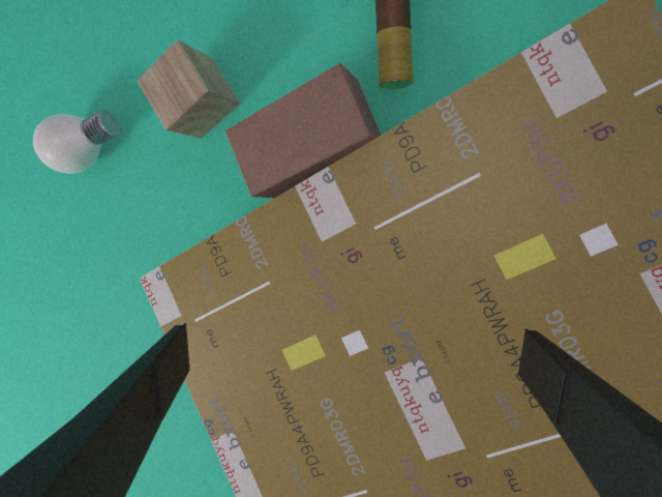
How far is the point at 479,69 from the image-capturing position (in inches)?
7.30

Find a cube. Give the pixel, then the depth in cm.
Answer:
(187, 91), 20.0 cm

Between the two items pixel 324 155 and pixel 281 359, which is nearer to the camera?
pixel 324 155

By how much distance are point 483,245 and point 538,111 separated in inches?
2.05

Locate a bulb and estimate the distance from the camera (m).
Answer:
(73, 140), 0.230 m

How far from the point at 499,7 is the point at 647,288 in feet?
0.396

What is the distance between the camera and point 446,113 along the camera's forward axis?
0.567 feet

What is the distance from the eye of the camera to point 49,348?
28.2cm

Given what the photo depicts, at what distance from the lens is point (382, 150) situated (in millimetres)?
182

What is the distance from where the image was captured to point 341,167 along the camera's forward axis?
0.619 ft

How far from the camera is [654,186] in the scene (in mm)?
152

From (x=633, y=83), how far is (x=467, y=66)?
2.39 inches

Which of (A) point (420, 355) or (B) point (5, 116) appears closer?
(A) point (420, 355)

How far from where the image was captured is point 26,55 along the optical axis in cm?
26.9

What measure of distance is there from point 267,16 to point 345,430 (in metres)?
0.195

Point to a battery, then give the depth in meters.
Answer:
(394, 44), 0.182 meters

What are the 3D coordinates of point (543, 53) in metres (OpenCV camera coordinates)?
(0.076, -0.069, 0.160)

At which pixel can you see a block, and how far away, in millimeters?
(302,133), 186 millimeters

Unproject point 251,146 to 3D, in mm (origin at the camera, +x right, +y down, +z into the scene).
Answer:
(-34, -44, 194)

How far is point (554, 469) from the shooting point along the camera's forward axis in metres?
0.170

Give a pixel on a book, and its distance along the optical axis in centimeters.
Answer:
(441, 284), 17.9 centimeters

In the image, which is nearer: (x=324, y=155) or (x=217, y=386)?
(x=324, y=155)
